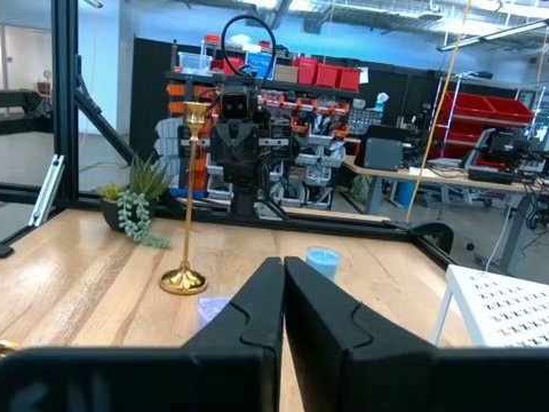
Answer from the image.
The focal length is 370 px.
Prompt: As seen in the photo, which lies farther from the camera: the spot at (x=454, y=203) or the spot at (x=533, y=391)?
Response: the spot at (x=454, y=203)

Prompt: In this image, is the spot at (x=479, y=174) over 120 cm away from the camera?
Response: yep

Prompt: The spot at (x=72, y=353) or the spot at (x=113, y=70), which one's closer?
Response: the spot at (x=72, y=353)

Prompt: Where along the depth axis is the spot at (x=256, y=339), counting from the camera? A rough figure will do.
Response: 6 cm

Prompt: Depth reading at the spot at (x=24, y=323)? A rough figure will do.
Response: 37 cm

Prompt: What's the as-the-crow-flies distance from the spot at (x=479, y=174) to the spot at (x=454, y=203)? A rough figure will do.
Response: 109 cm

